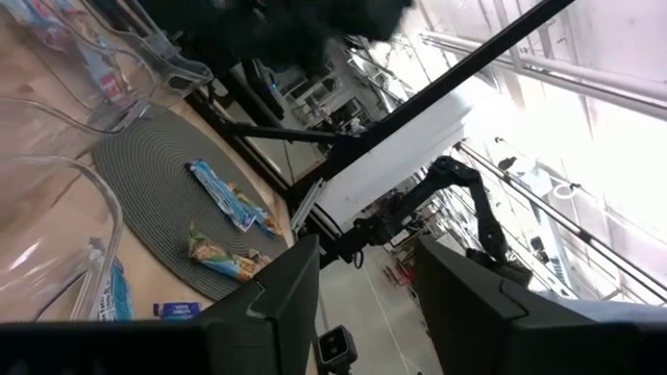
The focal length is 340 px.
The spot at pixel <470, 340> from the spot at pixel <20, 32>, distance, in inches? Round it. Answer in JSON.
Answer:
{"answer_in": 16}
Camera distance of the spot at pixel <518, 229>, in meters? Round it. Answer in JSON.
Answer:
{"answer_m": 4.20}
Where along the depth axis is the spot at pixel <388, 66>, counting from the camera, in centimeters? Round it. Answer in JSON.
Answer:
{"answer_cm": 408}
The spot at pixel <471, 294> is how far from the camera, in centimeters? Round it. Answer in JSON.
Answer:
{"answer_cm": 7}
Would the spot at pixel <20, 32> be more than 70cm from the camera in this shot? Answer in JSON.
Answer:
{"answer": false}
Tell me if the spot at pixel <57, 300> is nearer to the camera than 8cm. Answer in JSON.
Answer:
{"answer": false}
